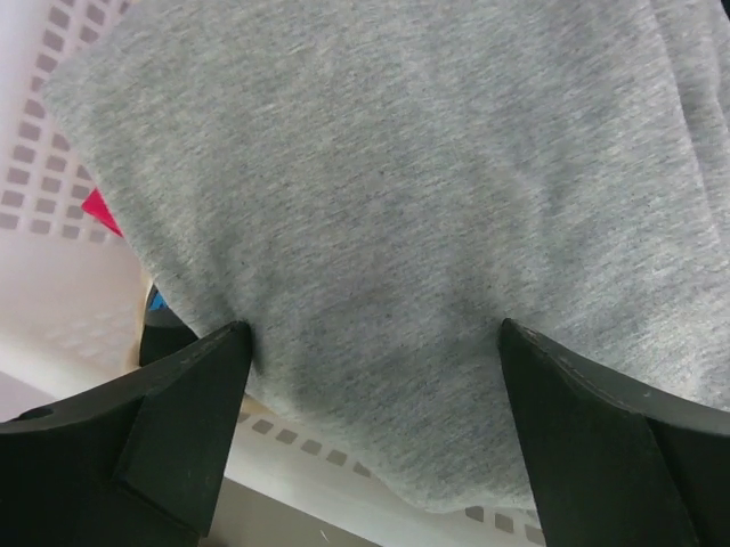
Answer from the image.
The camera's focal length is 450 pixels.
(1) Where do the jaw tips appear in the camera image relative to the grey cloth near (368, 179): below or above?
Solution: Below
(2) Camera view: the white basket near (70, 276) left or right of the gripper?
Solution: Left
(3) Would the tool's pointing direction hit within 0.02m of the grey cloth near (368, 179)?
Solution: No
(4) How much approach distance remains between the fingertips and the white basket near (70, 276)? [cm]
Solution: 5.9cm
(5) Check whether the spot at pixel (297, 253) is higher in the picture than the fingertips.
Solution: Yes
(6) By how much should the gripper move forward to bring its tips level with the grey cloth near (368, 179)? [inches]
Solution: 1.3in
